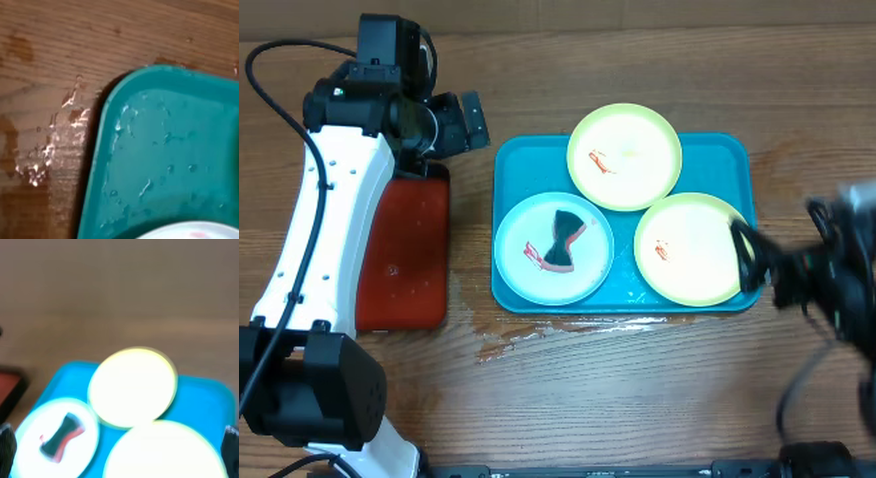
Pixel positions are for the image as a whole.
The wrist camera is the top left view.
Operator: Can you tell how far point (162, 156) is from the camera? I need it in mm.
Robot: about 301 millimeters
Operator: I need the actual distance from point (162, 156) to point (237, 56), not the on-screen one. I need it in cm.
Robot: about 10.5 centimeters
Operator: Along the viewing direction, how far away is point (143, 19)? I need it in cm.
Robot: about 30.6 centimeters
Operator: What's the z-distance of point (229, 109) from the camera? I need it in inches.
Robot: about 12.6 inches
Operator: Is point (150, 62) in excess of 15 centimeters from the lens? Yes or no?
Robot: yes
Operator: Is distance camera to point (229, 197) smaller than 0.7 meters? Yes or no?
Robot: yes
